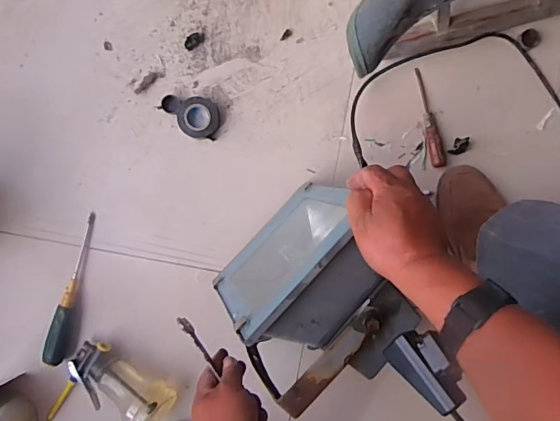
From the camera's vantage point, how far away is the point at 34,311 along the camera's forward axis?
895 mm

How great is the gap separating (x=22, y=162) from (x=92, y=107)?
0.149 meters

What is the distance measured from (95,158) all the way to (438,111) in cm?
51.3

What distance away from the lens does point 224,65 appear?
27.41 inches

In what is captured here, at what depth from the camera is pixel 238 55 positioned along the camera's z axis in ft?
2.280

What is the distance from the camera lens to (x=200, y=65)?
2.290 ft

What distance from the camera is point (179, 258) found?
72.3 cm

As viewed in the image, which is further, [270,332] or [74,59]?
[74,59]

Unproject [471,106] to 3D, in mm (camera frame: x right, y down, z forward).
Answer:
(285, -153, 673)

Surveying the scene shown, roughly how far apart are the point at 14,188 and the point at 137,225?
204 mm

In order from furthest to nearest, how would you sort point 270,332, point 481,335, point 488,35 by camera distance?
1. point 488,35
2. point 270,332
3. point 481,335

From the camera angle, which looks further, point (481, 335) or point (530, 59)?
point (530, 59)

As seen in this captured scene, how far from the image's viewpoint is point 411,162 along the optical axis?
2.237 ft

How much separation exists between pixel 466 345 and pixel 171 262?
1.627ft

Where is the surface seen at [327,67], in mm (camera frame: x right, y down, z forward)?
(72, -209, 687)

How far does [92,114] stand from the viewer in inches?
27.59

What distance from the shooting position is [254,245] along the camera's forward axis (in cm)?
66.5

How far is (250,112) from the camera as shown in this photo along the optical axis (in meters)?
0.696

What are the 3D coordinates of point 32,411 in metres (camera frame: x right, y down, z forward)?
(-0.377, 0.309, 0.730)

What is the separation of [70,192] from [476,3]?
66.7 centimetres

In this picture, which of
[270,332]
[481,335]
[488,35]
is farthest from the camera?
[488,35]

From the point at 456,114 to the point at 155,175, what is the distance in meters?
0.458
